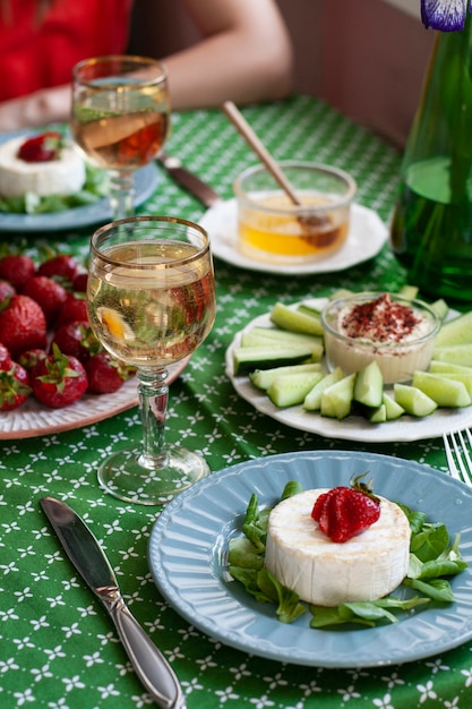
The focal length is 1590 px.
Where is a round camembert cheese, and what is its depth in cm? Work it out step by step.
Location: (334, 558)
Endpoints: (266, 545), (408, 562)
Span in the image = sqrt((408 - 266)^2 + (562 - 545)^2) = 143 px
Real span: about 7.4 cm
Depth = focal length * real span / span in the image = 1590 * 7.4 / 143 = 82.3 cm
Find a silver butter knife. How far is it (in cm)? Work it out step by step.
Location: (189, 180)
Endpoints: (159, 154), (216, 203)
Span in the image = sqrt((216 - 159)^2 + (203 - 154)^2) = 75 px
Real span: about 6.6 cm
Depth = focal length * real span / span in the image = 1590 * 6.6 / 75 = 139.9 cm
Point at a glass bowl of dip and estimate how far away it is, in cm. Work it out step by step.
Location: (289, 219)
Endpoints: (238, 224), (352, 199)
Span in the image = sqrt((352 - 238)^2 + (224 - 199)^2) = 117 px
Real span: about 9.1 cm
Depth = focal length * real span / span in the image = 1590 * 9.1 / 117 = 123.7 cm
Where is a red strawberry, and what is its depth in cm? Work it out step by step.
Location: (346, 510)
Endpoints: (318, 523), (375, 496)
Span in the image = sqrt((375 - 318)^2 + (523 - 496)^2) = 63 px
Real span: about 3.3 cm
Depth = focal length * real span / span in the image = 1590 * 3.3 / 63 = 83.3 cm
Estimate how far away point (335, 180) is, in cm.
131.2
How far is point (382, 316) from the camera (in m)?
1.059
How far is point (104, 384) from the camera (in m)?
1.023
